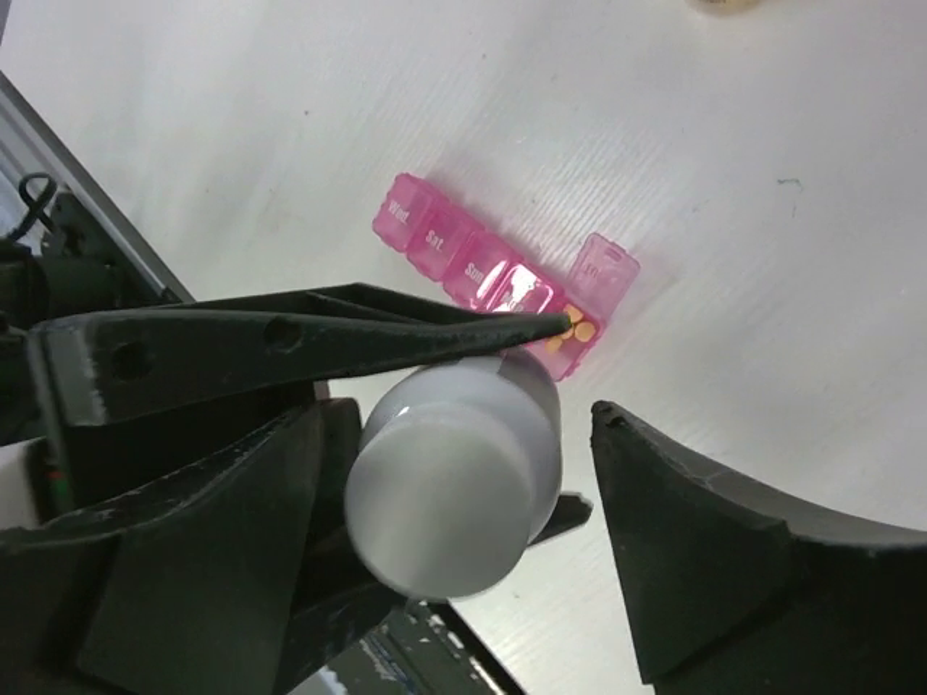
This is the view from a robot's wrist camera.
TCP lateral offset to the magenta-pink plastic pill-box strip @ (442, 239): left by 0.9 cm
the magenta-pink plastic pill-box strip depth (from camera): 30.4 cm
